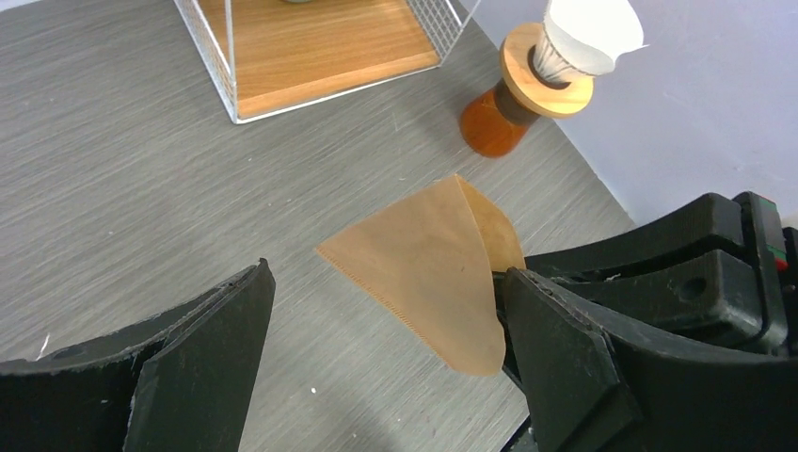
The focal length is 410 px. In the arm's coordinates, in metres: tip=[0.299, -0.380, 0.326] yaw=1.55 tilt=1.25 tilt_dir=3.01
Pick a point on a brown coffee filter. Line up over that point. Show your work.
Brown coffee filter: at (420, 254)
Spot straight below the gripper: (299, 342)
Gap right in the picture ≈ 0.016 m
Gap up in the picture ≈ 0.012 m
Picture right, in the arm's axes = (cos(yaw), sin(yaw)) = (cos(1.55), sin(1.55)) = (0.021, 1.000)
Picture up, in the arm's axes = (-sin(yaw), cos(yaw)) = (-1.000, 0.021)
Move = gap right × picture right + gap up × picture up = 0.016 × (0.021, 1.000) + 0.012 × (-1.000, 0.021) = (-0.012, 0.016) m
New position = tip + move = (0.299, -0.380) + (-0.012, 0.016) = (0.287, -0.364) m
Distance to move = √((-0.012)² + 0.016²) = 0.02000 m
Lined up before moving (within 0.02 m)? 0.02000 ≥ 0.02, so no
